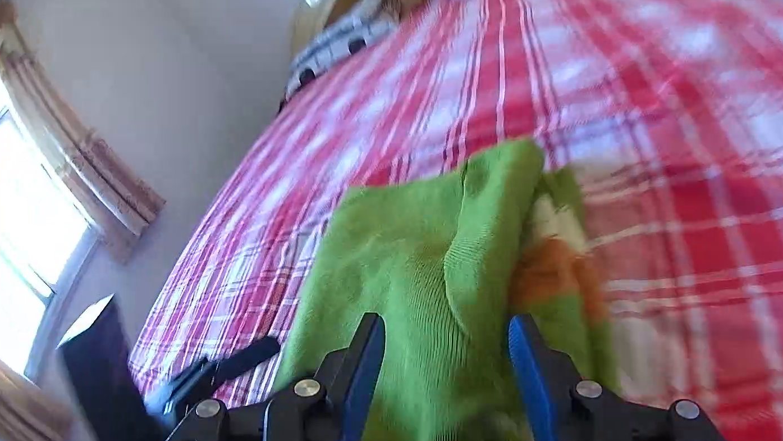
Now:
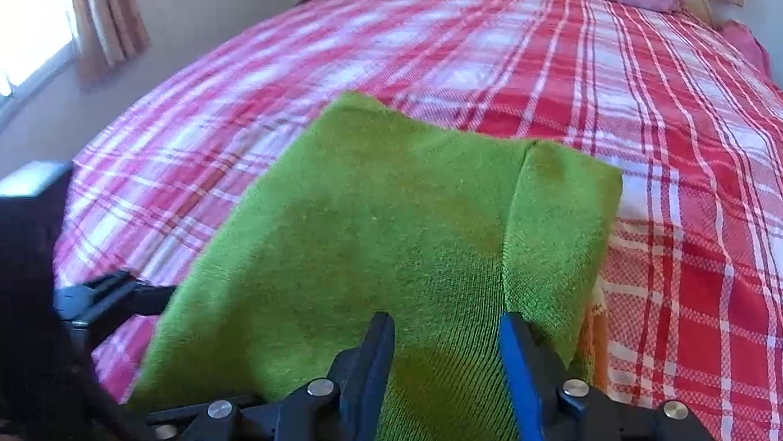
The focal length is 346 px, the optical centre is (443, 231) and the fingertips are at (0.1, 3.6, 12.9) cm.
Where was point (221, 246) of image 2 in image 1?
[294, 343]
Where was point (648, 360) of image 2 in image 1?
[662, 283]
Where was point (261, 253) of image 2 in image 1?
[321, 337]
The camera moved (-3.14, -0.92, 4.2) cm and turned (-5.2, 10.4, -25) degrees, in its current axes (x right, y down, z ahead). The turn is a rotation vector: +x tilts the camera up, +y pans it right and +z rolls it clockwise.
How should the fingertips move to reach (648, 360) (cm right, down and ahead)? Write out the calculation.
Same point in image 1: (662, 283)
Lens distortion: too large to triangulate
Depth by eye ~ 14.2 cm
Right of the camera ~ 10.2 cm
Down from the camera ~ 6.4 cm
From the fingertips = (right, down, depth) - fingertips = (10.2, 6.4, 14.2) - (0.1, 3.6, 12.9) = (10.1, 2.8, 1.3) cm
Between the fingers? no
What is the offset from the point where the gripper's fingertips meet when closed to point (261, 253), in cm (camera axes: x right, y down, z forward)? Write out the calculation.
Same point in image 1: (321, 337)
Lens distortion: too large to triangulate
Depth by eye ~ 14.6 cm
Right of the camera ~ -8.5 cm
Down from the camera ~ 1.0 cm
From the fingertips = (right, down, depth) - fingertips = (-8.5, 1.0, 14.6) - (0.1, 3.6, 12.9) = (-8.6, -2.6, 1.7) cm
Between the fingers? no
